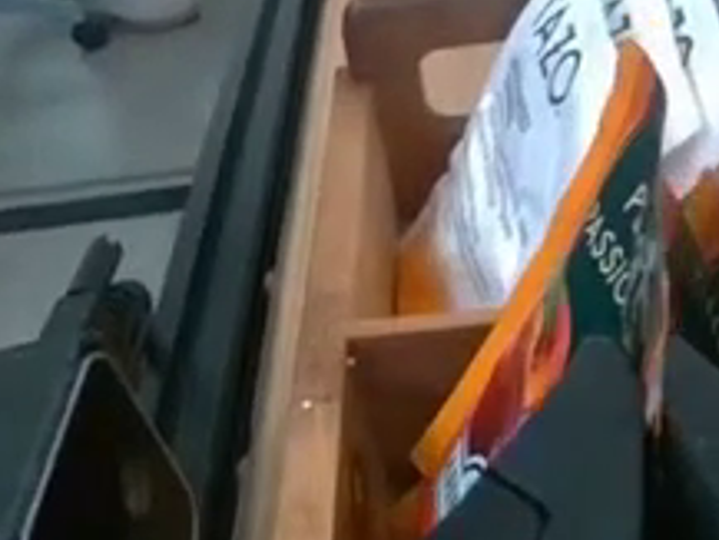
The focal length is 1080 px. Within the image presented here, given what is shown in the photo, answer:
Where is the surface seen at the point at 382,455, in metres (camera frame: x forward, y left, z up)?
(0.167, -0.004, -0.028)

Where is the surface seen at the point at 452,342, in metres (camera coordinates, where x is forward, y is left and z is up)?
(0.158, -0.014, -0.011)

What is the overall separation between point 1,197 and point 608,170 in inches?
76.49

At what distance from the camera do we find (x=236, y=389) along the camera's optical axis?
0.238m

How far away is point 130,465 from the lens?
0.173 metres

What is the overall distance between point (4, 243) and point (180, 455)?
67.43 inches

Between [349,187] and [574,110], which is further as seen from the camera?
[349,187]

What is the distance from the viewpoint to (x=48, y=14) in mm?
2508

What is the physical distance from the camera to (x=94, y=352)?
171 millimetres

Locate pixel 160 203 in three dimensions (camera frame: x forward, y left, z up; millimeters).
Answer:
(1856, 318, 112)

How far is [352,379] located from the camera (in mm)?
163

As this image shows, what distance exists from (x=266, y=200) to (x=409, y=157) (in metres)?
0.065

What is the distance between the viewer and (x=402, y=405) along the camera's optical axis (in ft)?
0.539

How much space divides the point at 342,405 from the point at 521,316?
0.042m

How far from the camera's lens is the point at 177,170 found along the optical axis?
6.342ft

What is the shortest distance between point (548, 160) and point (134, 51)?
225.7 cm

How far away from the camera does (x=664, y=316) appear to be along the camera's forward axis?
0.112 metres

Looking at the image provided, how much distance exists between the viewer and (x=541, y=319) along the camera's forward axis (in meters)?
0.122

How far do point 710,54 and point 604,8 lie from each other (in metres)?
0.028
